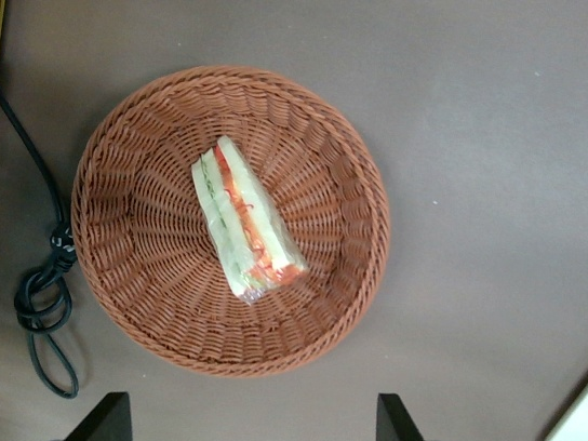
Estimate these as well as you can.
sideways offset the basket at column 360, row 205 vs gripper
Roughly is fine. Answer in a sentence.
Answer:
To be in line with the basket at column 360, row 205, the fingertips should slide 79 mm right.
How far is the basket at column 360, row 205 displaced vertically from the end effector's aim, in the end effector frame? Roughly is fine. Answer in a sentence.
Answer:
In the eye-in-hand camera, the up/down gap between the gripper's aim and the basket at column 360, row 205 is 69 mm up.
